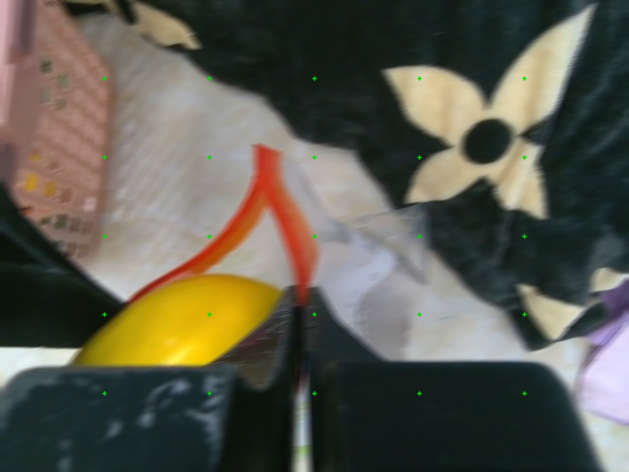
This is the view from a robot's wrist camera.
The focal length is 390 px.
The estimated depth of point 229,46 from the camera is 34 centimeters.
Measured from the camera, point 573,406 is 3 centimeters away.
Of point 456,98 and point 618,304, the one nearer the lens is point 456,98.
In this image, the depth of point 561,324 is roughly 33 centimeters.
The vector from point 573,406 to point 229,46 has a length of 37 centimeters.
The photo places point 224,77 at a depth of 37 centimeters.
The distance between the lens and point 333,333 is 9 centimeters.
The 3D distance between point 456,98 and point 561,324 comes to 22 centimeters.
